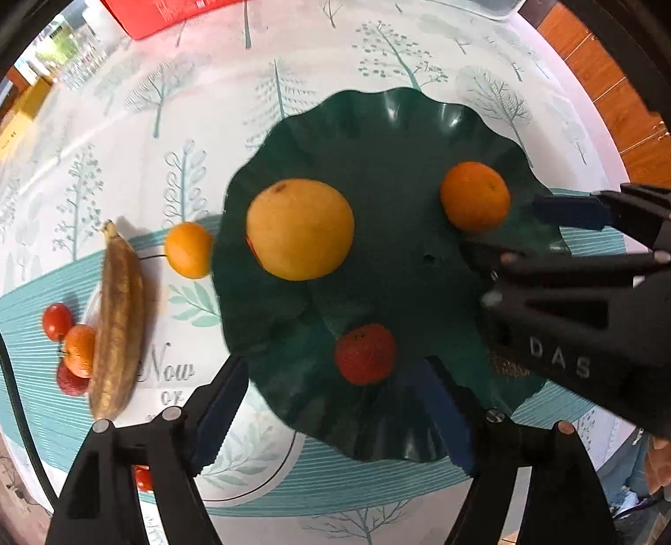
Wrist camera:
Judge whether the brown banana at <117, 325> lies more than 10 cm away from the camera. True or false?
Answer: true
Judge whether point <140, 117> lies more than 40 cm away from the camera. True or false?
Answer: false
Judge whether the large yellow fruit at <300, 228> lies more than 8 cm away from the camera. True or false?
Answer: true
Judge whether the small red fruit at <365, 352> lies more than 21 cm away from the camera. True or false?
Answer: false
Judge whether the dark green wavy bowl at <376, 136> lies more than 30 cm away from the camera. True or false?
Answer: false
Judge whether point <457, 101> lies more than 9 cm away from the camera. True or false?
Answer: true
